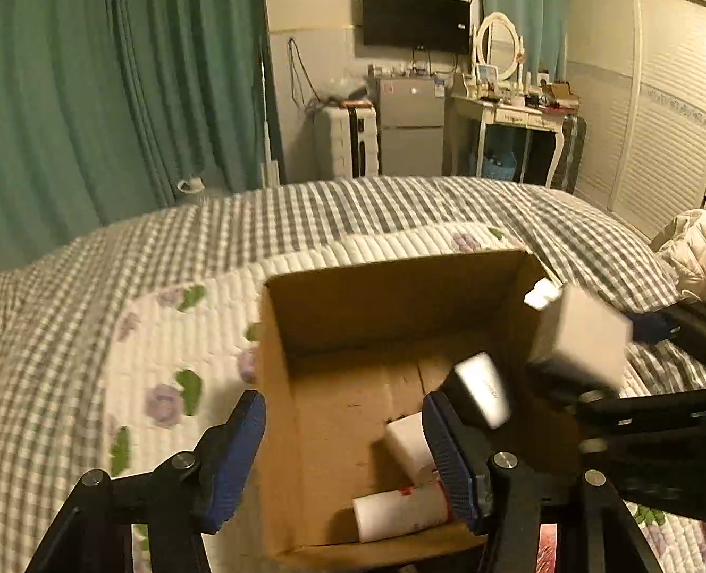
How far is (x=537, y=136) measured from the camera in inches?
79.83

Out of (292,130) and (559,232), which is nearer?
(559,232)

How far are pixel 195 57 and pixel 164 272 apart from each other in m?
1.950

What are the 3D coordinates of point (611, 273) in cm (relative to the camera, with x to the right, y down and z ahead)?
(35.6, -2.6, 34.9)

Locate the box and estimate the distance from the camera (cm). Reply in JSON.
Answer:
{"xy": [301, 300], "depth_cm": 24.5}

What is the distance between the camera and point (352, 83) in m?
1.571

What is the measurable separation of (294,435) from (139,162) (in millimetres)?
2157

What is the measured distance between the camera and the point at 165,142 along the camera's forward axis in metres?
1.748

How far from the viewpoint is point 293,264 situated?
0.386 m

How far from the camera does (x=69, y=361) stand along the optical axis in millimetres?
252

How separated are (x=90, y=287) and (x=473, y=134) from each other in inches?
84.26

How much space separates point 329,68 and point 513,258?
2.007 meters

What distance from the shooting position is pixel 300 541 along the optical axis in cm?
16.8

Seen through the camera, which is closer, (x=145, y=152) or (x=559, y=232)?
(x=559, y=232)

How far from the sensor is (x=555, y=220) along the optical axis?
1.530 ft

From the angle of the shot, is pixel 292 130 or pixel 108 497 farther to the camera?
pixel 292 130

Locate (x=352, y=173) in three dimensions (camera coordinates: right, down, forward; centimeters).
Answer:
(0.1, -64.3, 178.1)

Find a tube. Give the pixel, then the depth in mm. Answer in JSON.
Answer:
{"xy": [401, 515], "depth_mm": 182}

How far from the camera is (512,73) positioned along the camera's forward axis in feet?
5.893
